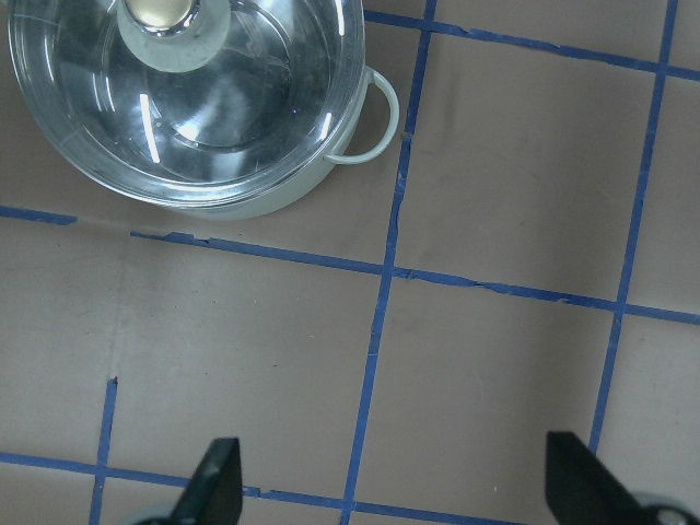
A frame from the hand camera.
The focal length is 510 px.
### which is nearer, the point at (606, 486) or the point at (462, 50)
the point at (606, 486)

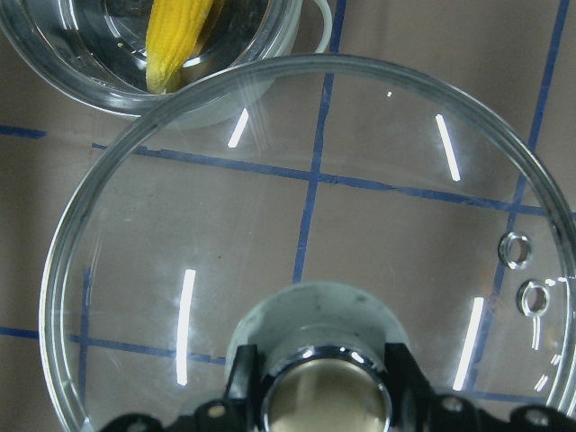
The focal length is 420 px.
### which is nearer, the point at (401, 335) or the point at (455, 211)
the point at (401, 335)

